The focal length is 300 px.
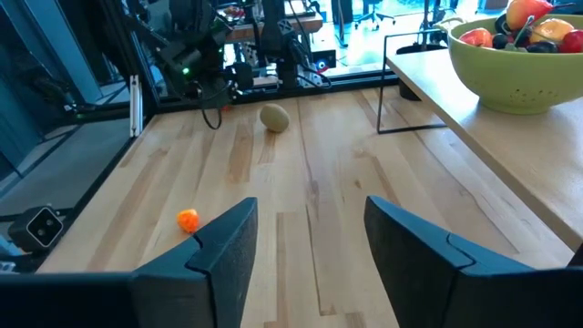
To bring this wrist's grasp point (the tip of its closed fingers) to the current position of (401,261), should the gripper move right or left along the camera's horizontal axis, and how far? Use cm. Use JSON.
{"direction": "right", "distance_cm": 2.0}

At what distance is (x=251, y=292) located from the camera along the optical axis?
1.093 ft

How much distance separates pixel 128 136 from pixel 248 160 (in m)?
0.350

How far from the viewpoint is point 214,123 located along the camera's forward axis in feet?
2.316

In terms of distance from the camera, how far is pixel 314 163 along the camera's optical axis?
52.2 cm

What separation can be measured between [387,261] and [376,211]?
0.015 meters

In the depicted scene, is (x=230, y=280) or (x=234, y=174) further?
(x=234, y=174)

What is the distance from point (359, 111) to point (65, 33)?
10.954 ft

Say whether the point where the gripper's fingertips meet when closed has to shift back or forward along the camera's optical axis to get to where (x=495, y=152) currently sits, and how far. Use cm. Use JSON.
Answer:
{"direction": "forward", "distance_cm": 13.6}

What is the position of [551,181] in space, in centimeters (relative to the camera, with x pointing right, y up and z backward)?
(18.8, -1.3, -21.2)

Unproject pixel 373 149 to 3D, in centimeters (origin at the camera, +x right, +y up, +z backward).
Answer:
(14.8, 2.6, -53.7)

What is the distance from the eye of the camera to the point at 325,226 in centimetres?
40.2

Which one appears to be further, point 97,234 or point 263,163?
point 263,163

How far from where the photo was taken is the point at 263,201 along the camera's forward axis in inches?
17.94

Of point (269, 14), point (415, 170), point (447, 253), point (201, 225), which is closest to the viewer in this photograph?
point (447, 253)

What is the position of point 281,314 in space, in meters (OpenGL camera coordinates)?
(-0.010, -0.157, -0.309)

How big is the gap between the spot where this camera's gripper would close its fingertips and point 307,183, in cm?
37.1

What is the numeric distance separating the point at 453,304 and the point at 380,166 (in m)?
0.450

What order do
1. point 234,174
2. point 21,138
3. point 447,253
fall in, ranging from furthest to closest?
point 21,138 → point 234,174 → point 447,253

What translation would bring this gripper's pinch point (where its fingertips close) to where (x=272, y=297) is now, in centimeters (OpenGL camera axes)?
(-3.0, -12.8, -21.7)

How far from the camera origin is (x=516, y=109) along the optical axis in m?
0.280

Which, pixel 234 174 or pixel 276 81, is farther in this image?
pixel 276 81

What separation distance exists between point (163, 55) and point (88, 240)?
0.310m

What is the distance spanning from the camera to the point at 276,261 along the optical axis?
0.364 m

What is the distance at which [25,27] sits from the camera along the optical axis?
2567 millimetres

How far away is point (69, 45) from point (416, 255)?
12.216 feet

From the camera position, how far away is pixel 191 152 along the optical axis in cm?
60.2
